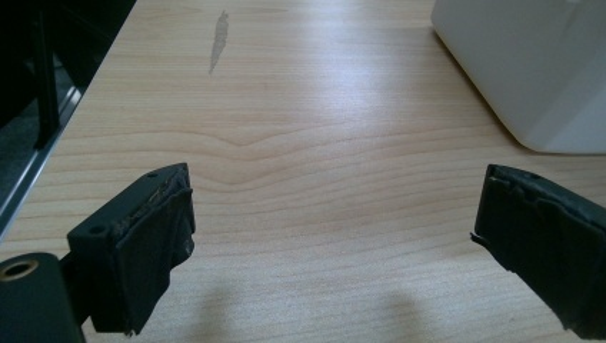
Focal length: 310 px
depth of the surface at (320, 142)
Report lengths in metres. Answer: 0.171 metres
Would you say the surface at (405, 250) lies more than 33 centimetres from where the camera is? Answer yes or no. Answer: no
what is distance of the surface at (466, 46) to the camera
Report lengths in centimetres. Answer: 21.5 centimetres
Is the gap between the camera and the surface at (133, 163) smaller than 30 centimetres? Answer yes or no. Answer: yes
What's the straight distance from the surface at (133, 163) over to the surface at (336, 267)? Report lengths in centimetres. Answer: 10.8 centimetres
